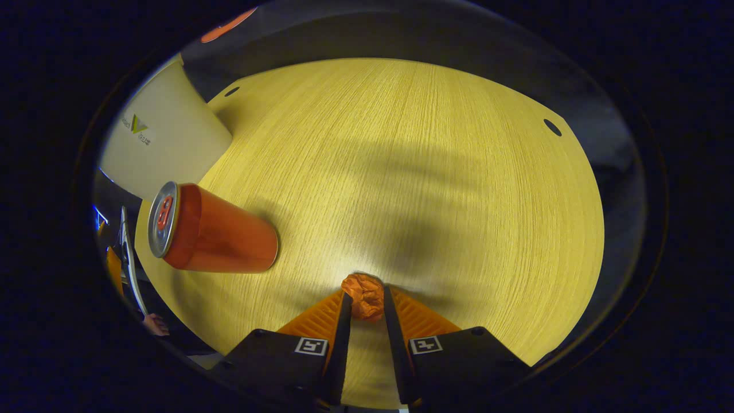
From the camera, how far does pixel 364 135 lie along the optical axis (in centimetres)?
19.6

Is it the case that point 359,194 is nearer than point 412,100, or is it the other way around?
point 359,194

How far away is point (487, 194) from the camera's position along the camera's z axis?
0.16 metres

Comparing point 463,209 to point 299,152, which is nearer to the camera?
point 463,209

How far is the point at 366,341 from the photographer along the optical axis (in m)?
0.13

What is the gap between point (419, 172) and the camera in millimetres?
176

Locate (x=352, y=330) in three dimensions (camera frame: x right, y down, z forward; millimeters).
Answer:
(-13, 120, 133)

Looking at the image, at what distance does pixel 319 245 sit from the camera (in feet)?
0.53

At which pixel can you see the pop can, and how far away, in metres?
(215, 228), 0.080 metres

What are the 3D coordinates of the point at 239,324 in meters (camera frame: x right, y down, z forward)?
(-0.156, 0.155, 0.140)

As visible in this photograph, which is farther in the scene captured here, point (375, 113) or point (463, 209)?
point (375, 113)

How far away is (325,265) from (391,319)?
84 mm

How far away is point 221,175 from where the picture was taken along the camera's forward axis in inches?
7.95

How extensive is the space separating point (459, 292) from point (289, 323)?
14.0 centimetres

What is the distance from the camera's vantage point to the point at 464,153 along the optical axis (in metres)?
0.18

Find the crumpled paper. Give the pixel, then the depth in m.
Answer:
[363,295], 0.126 m

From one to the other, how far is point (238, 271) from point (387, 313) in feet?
0.38

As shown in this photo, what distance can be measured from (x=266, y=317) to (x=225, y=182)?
204 millimetres

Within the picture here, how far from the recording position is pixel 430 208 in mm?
164
